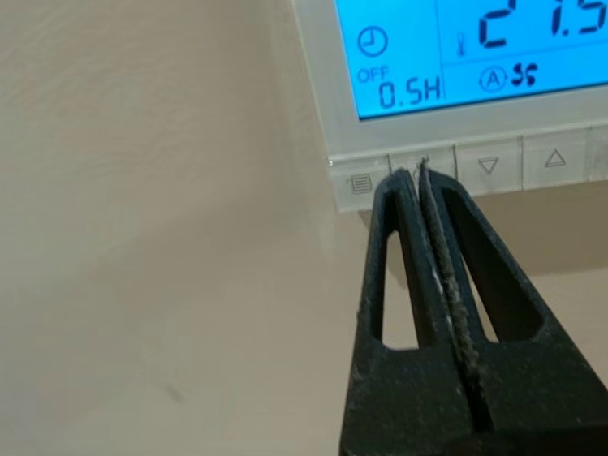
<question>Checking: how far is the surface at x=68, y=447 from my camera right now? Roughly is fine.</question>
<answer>~23 centimetres</answer>
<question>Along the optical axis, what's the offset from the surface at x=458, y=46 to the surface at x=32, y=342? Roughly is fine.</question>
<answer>~9 centimetres</answer>
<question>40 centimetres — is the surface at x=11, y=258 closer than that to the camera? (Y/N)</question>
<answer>Y</answer>
